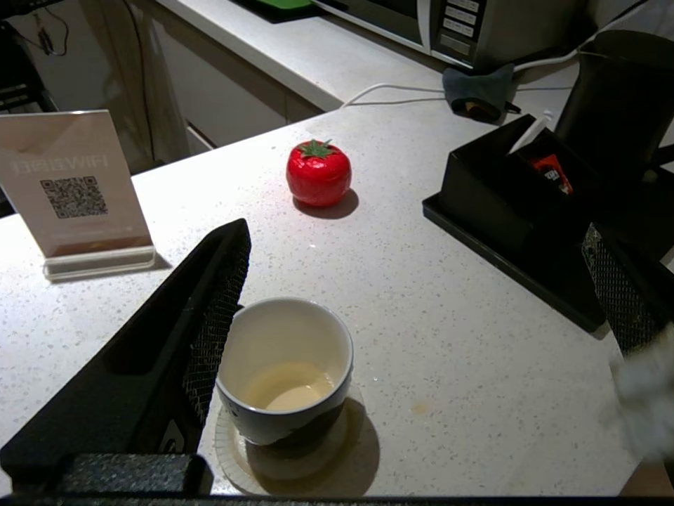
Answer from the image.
- the cup at (281, 372) camera distance: 37.2 centimetres.
- the QR sign at (71, 183) z-depth: 43.3 centimetres.
- the black kettle at (625, 98) depth: 49.2 centimetres.
